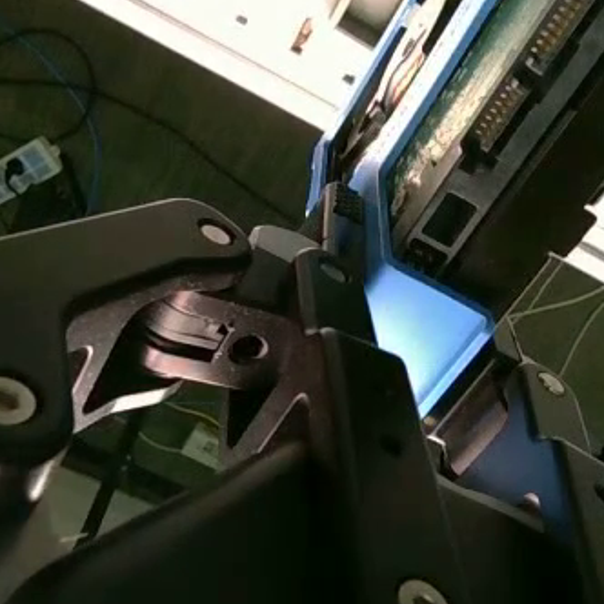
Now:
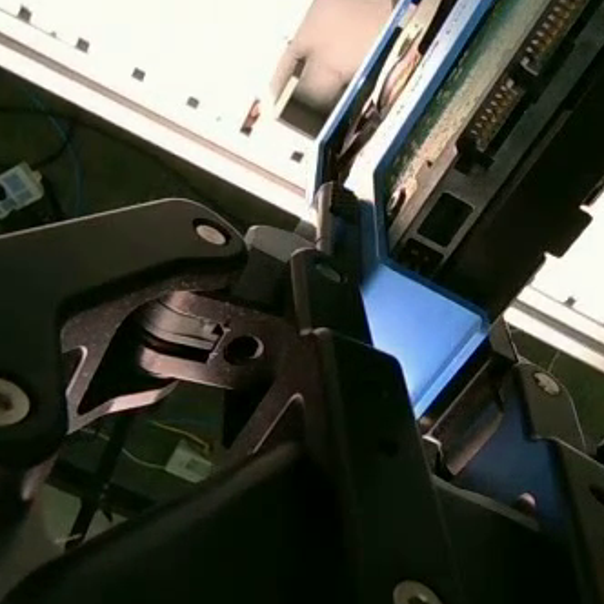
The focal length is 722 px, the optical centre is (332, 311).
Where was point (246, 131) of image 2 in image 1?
[297, 51]
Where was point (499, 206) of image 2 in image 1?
moved
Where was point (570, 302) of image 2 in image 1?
out of view
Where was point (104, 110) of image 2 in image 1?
[148, 28]
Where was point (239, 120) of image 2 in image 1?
[289, 40]
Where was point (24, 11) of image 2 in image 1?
out of view
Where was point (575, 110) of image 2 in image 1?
moved
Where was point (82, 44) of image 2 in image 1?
out of view
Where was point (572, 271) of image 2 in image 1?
out of view
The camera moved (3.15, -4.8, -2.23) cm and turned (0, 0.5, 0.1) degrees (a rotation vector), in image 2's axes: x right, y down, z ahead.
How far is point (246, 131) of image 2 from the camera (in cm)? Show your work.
In image 1: (297, 51)
Lens distortion: small
With the camera's turn undone = (297, 51) rotated by (0, -0.5, -0.1) degrees = (290, 51)
Disparity in y = 51 - 131 = -80 px
Pixels from centre = 51 - 311 = -260 px
Depth = (focal length · move down - pixels from centre · move ahead) / disparity = (722 · (-4.8) - (-260) · (-2.23)) / (-80) = (-3465.6 - 579.8) / (-80) = -4045.4 / (-80) = 50.6 cm
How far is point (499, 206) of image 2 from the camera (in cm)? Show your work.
In image 1: it moved, so can't triangulate
Estimated depth ≈ 12.3 cm
